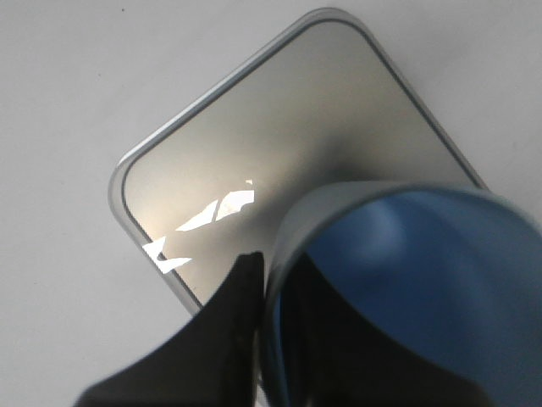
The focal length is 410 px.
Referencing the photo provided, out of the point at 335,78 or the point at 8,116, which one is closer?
the point at 335,78

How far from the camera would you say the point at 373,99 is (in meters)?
0.184

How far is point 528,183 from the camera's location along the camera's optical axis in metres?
0.221

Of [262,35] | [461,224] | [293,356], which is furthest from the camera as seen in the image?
[262,35]

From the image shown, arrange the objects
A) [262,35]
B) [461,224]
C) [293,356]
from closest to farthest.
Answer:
[293,356] → [461,224] → [262,35]

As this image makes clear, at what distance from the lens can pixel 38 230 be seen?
22.5 cm

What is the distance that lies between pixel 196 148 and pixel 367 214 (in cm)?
8.4

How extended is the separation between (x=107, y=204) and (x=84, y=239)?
2.3 cm

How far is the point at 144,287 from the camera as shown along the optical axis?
0.740 feet

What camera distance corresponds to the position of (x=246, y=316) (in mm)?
85

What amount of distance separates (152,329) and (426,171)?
16.3 centimetres

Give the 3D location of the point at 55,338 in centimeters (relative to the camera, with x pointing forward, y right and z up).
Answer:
(22.7, -11.7, -8.3)

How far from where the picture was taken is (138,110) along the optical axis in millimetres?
222

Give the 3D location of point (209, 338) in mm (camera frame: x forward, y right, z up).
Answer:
(74, -11, -27)

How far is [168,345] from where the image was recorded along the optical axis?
7.2 cm

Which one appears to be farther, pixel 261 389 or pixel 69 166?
pixel 69 166

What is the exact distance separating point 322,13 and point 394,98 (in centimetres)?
6.9

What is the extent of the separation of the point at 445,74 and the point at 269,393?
0.608 ft

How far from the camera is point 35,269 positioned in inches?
8.89

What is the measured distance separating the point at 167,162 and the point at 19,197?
0.098 m

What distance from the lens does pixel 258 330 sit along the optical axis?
97mm

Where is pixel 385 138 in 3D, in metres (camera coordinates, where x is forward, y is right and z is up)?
(0.185, 0.051, 0.020)

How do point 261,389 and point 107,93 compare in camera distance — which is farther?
point 107,93
